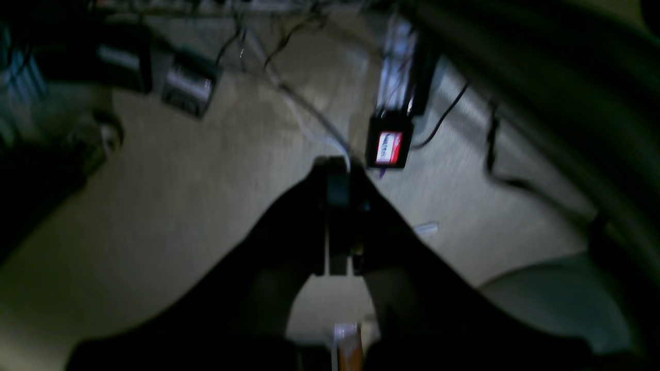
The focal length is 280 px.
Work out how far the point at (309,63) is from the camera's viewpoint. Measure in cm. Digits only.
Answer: 66
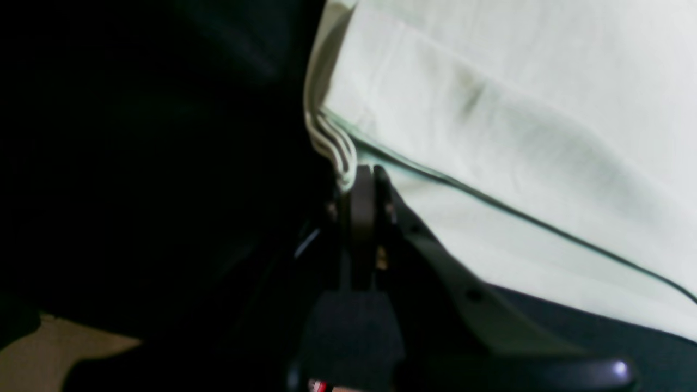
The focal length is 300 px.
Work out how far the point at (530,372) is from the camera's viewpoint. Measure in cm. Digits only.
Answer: 4
